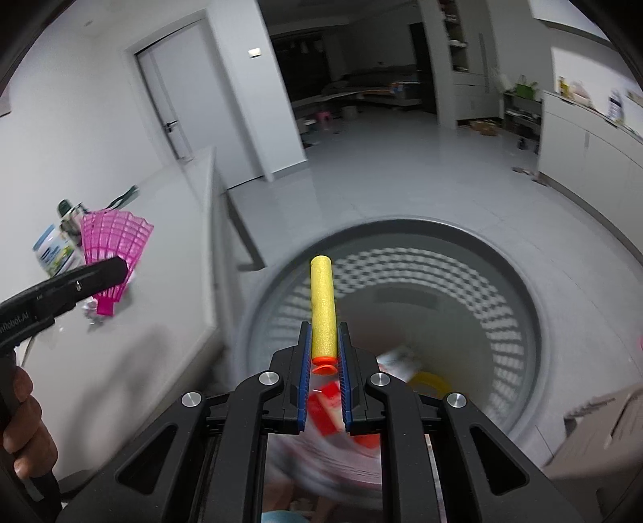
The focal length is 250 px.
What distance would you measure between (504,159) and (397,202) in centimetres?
147.6

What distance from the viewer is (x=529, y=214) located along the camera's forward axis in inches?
46.78

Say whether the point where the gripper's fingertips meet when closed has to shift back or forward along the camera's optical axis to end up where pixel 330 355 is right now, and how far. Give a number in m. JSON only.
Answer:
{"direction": "back", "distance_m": 0.021}

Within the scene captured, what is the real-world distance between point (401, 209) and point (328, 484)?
5.167 feet

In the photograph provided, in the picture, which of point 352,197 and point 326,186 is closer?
point 352,197

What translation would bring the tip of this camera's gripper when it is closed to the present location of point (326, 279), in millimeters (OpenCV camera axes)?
(1, -34, 10)

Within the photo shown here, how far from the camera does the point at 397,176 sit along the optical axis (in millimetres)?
1818

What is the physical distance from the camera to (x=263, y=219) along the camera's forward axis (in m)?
1.803

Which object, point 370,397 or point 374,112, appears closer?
point 370,397

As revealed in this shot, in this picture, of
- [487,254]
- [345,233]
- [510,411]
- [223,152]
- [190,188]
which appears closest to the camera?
[510,411]

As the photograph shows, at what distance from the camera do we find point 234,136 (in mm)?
2125

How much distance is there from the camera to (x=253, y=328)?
195mm

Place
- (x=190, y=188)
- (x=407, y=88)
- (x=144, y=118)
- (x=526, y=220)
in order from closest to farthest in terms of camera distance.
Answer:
1. (x=190, y=188)
2. (x=526, y=220)
3. (x=144, y=118)
4. (x=407, y=88)

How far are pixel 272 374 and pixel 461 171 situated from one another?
2198mm

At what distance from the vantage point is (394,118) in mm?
3271

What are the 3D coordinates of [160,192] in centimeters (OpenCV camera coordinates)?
(-47.2, -24.0, 57.8)

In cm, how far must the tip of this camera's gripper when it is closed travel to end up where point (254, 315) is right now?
9.5

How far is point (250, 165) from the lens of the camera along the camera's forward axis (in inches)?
94.21

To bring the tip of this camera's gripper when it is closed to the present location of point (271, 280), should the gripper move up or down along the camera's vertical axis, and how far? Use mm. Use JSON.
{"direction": "up", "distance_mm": 31}

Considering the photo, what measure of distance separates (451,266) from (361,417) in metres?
0.235

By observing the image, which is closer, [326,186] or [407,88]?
[326,186]

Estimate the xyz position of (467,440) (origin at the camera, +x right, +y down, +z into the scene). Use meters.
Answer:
(0.039, 0.045, 0.047)

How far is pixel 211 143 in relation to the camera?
2095 mm

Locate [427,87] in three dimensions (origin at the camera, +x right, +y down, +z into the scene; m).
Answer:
(1.727, -3.072, 2.905)

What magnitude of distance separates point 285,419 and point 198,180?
59.0 centimetres

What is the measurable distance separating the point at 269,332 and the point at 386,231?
0.161 metres

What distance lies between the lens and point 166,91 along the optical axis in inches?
60.95
